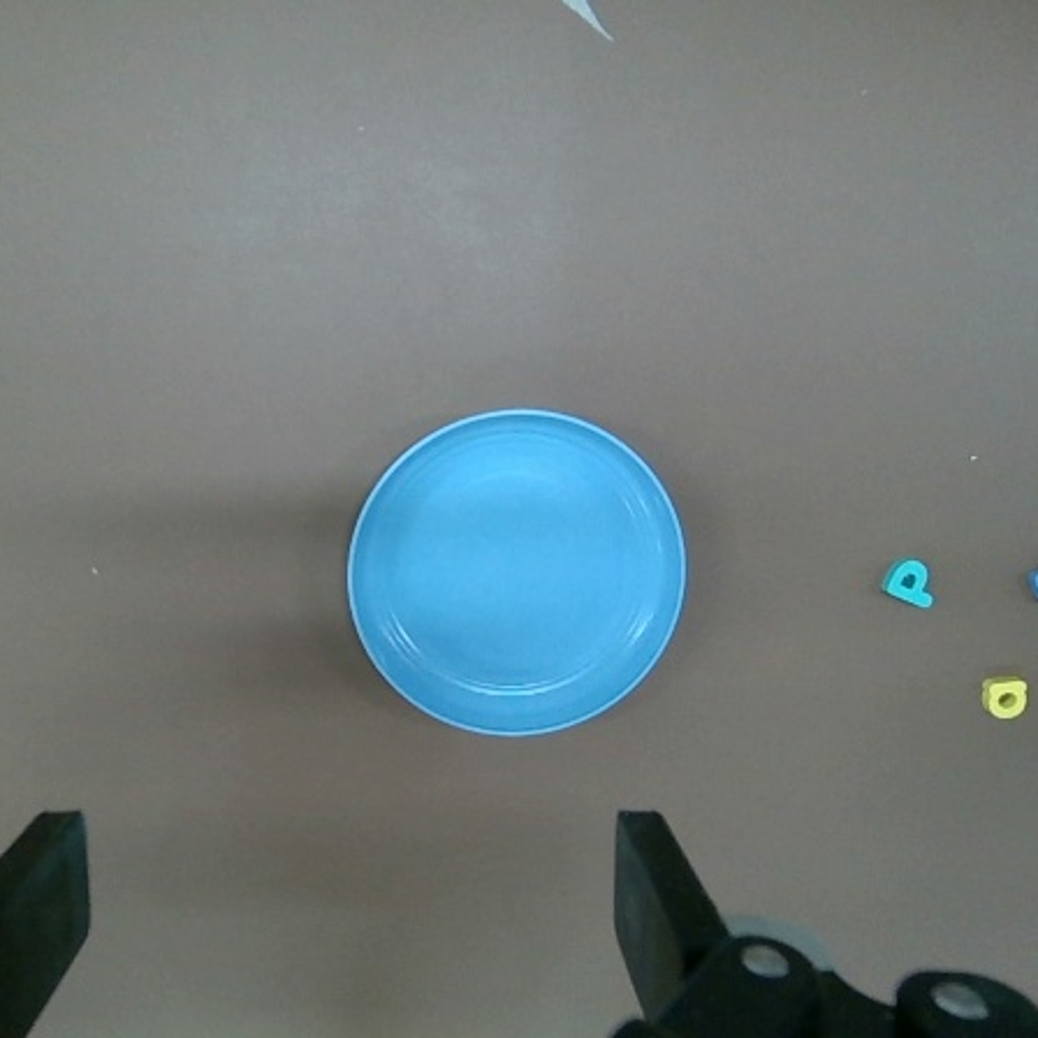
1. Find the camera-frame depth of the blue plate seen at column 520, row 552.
21 in
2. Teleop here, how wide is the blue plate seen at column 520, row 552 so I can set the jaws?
8 in
